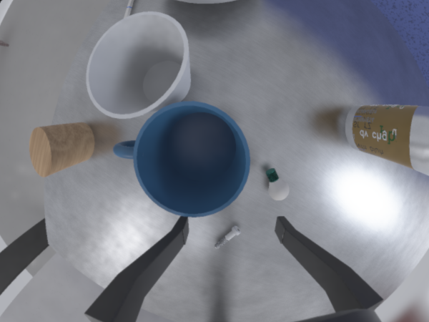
Operator: How would the gripper need to translate, in its own coordinates, for its tips to touch the bulb?
Robot: Move the gripper 5.3 cm to the right, 0.7 cm up and 6.5 cm forward.
Operator: How much does the wrist need to advance for the fingertips to be even with the bolt?
Robot: 7.9 cm from the fingertips.
Operator: how far sideways is the pencil from the tool tip
Robot: It comes to 12.8 cm to the left.
Operator: would 10 cm of forward travel leave the gripper short of the mug at pixel column 189, row 159
Yes or no?
Robot: no
